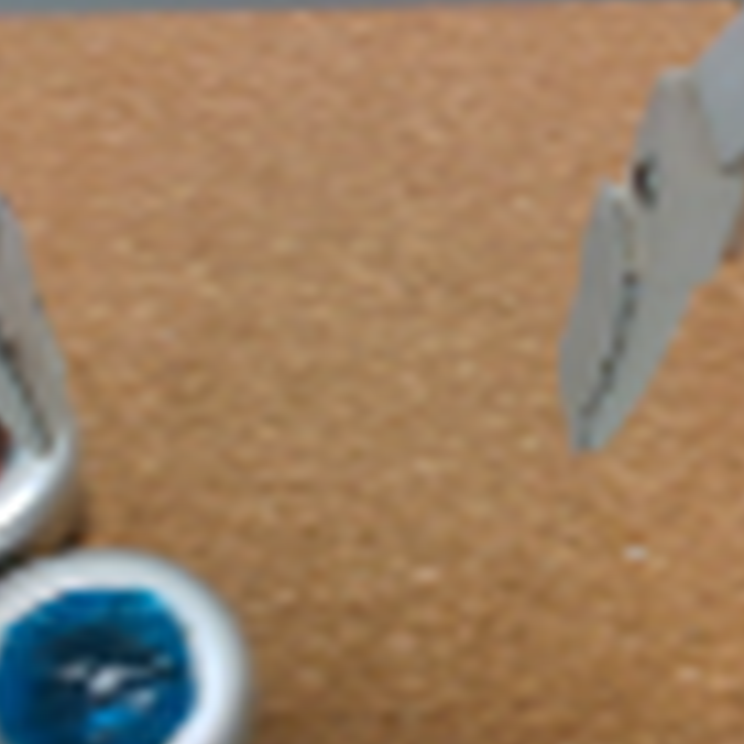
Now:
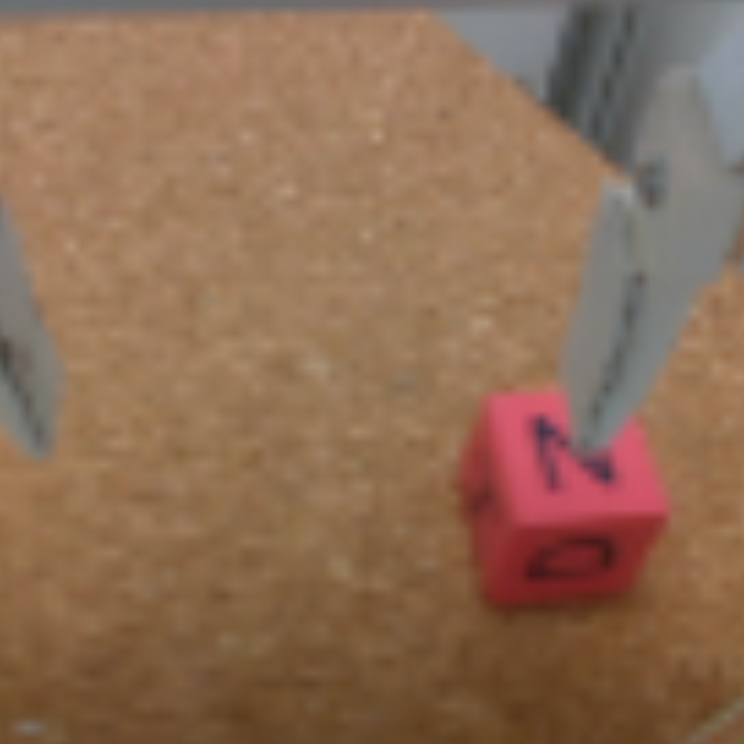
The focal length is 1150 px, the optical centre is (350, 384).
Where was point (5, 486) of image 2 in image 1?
[548, 388]
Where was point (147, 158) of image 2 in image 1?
[553, 135]
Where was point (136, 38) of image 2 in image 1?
[507, 36]
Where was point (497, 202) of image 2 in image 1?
out of view
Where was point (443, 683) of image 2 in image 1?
out of view
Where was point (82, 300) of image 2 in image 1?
[547, 248]
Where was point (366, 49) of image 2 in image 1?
[692, 40]
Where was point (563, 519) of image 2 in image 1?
out of view
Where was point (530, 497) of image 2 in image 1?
out of view
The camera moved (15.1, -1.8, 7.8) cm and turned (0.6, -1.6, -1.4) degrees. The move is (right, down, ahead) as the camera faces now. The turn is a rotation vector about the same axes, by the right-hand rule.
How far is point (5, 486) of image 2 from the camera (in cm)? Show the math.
Same point in image 1: (548, 388)
Lens distortion: small
Corrected for the turn = (548, 388) rotated by (-0.6, 1.6, 1.4) degrees = (581, 405)
Disparity in x = 581 − 5 = 576 px
Pixels from centre = 581 − 350 = 231 px
Depth = (focal length × move right − pixels from centre × move ahead) ÷ disparity = (1150 × 15.1 − 231 × 7.8) ÷ 576 = (17365 − 1801.8) ÷ 576 = 15563.2 ÷ 576 = 27.0 cm
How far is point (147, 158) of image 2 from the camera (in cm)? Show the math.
Same point in image 1: (553, 135)
Lens distortion: small
Corrected for the turn = (553, 135) rotated by (-0.6, 1.6, 1.4) degrees = (592, 152)
Disparity in x = 592 − 147 = 445 px
Pixels from centre = 592 − 350 = 242 px
Depth = (focal length × move right − pixels from centre × move ahead) ÷ disparity = (1150 × 15.1 − 242 × 7.8) ÷ 445 = (17365 − 1887.6) ÷ 445 = 15477.4 ÷ 445 = 34.8 cm
